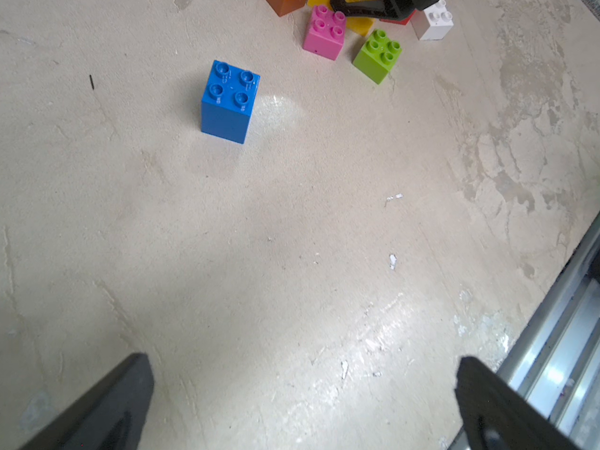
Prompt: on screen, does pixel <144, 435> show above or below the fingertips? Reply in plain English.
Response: Pixel <144, 435> appears below the fingertips in the picture.

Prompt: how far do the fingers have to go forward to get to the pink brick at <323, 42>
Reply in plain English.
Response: The pink brick at <323, 42> is 234 mm ahead.

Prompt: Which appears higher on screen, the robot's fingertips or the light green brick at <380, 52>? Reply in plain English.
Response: In the photo, the light green brick at <380, 52> appears higher than the robot's fingertips.

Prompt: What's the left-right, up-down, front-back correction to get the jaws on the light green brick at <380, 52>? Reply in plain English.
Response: I'd say 65 mm to the right, 63 mm up and 240 mm forward.

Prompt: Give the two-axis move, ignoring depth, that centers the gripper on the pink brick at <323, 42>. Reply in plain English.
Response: The offset is 14 mm to the right and 70 mm up.

